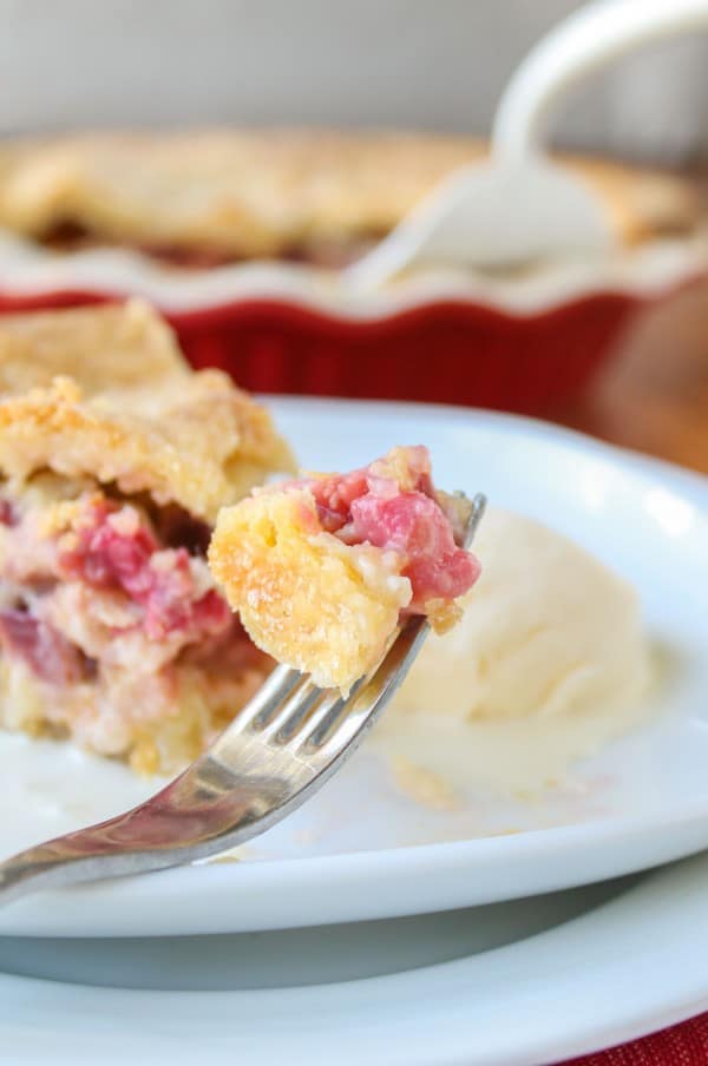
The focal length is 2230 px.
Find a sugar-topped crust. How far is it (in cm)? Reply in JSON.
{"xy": [306, 589], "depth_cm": 33.7}
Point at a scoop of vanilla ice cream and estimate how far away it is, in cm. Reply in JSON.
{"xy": [532, 633], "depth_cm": 41.0}
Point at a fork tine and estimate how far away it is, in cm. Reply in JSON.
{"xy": [269, 697], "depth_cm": 35.6}
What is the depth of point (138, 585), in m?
0.40
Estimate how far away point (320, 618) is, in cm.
33.6
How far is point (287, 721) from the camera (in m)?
0.35
